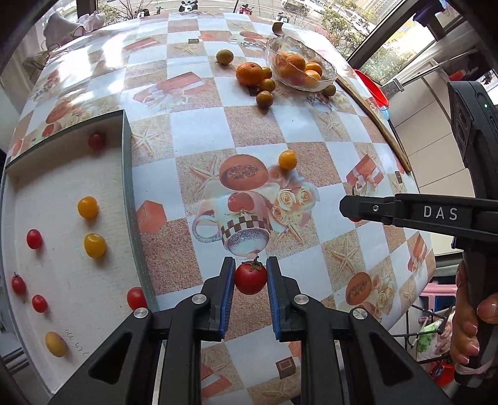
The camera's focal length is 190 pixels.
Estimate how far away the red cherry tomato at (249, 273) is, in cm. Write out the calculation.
True size ≈ 2.1 cm
Edge pixels: (246, 261), (255, 294)
Size in the image = √((255 - 246)² + (294 - 261)²) = 34 px
Depth = focal length · true size / size in the image = 190 · 2.1 / 34 = 11.7 cm
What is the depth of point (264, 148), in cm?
21.3
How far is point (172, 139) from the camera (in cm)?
18.4
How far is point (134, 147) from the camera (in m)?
0.17
